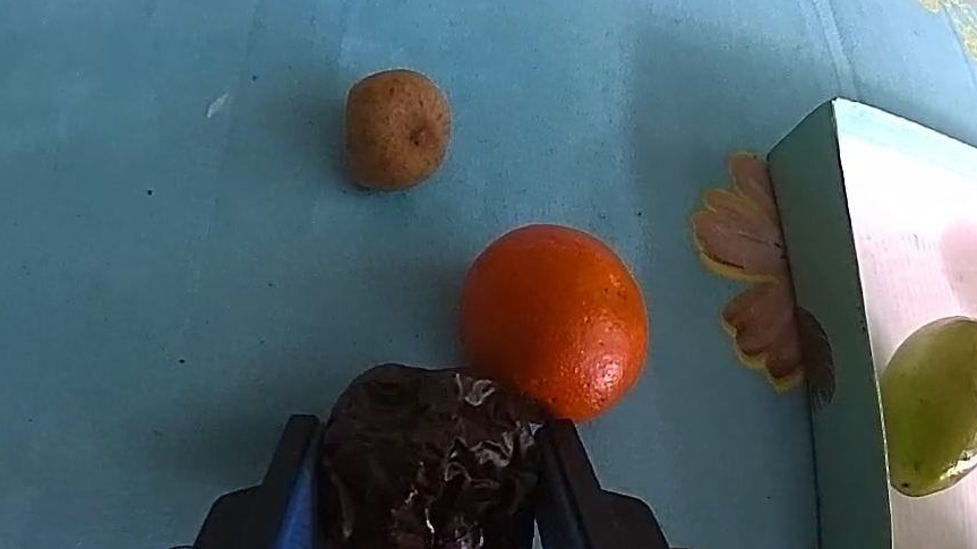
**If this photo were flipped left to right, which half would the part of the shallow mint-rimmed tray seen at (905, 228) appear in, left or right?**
left

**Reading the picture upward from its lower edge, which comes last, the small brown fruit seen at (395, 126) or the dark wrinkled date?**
the small brown fruit

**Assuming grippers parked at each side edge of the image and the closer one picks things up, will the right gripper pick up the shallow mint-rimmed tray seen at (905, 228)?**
yes

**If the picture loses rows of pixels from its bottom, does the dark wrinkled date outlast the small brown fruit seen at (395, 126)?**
no

